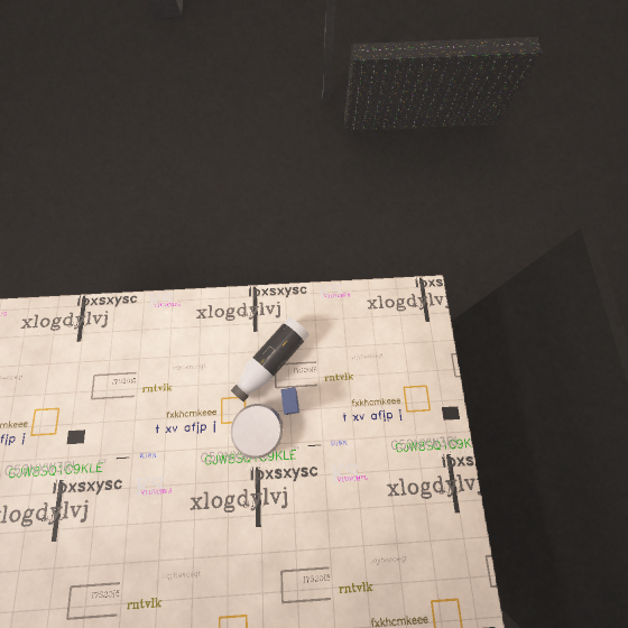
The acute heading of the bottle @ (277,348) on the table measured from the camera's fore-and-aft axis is 38°.
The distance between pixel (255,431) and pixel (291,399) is 8cm.
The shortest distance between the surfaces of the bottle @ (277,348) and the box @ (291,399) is 3cm.
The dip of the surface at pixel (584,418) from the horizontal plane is 90°.
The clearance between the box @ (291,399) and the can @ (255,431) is 1cm.
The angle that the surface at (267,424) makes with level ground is 0°.
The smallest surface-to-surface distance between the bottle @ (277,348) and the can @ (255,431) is 1cm.
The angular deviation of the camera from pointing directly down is 17°.
